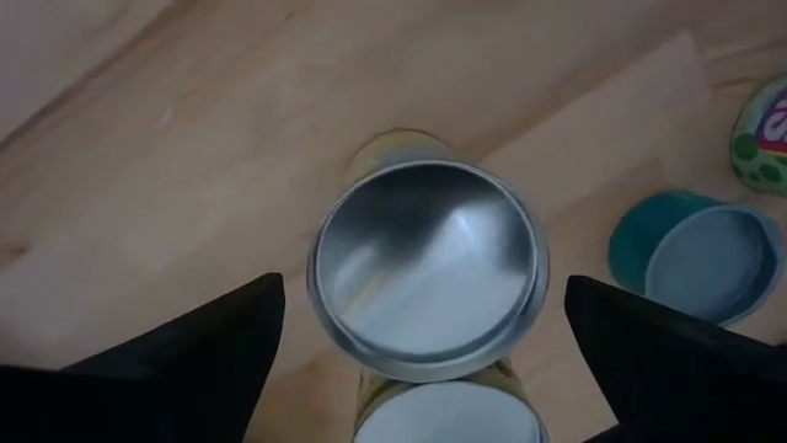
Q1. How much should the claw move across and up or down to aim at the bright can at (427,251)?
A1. Shift it 0.0 in left and 0.3 in up.

